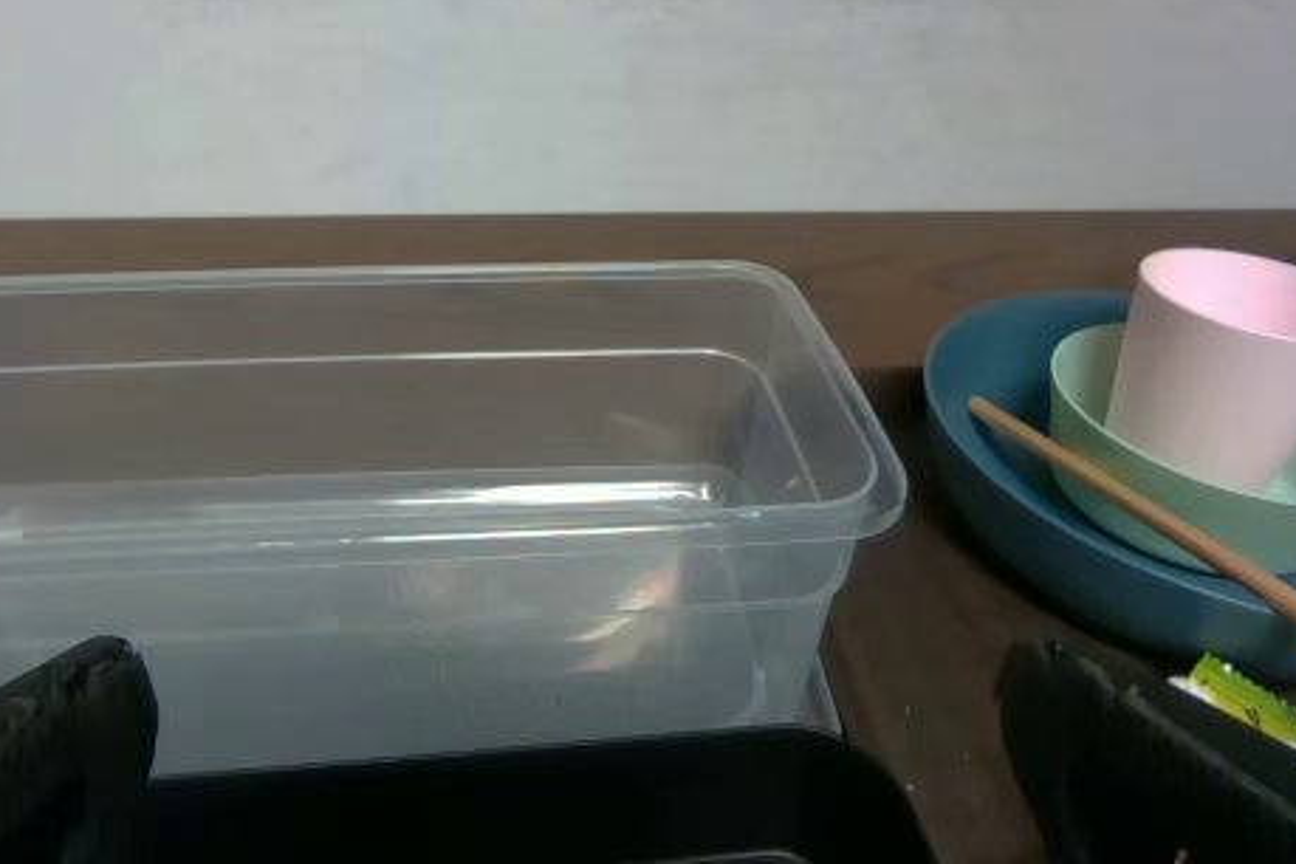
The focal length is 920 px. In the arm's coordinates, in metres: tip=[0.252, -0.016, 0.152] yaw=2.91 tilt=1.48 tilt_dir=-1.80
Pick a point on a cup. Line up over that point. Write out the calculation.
Cup: pixel (1249, 357)
Going straight down, the gripper lands: below the image
Error right in the image ≈ 0.231 m
Error up in the image ≈ 0.199 m
Image right, in the arm's axes = (cos(yaw), sin(yaw)) = (cos(2.91), sin(2.91)) = (-0.973, 0.230)
Image up, in the arm's axes = (-sin(yaw), cos(yaw)) = (-0.230, -0.973)
Move = error right * image right + error up * image up = 0.231 * (-0.973, 0.230) + 0.199 * (-0.230, -0.973) = (-0.271, -0.140) m
New position = tip + move = (0.252, -0.016) + (-0.271, -0.140) = (-0.019, -0.156) m
Distance to move = sqrt((-0.271)^2 + (-0.140)^2) = 0.305 m
Lined up before moving (within 0.02 m)? 0.305 >= 0.02, so no
